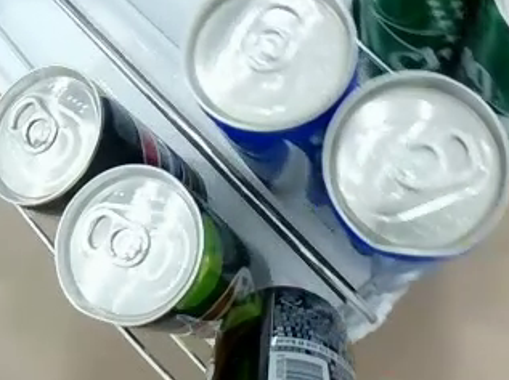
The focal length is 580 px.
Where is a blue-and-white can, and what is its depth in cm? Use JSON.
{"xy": [270, 60], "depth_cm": 16.2}
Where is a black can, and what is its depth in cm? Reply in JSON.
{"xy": [57, 132], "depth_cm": 18.9}
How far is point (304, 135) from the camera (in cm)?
16.6
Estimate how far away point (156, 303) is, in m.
0.18
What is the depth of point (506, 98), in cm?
19.0
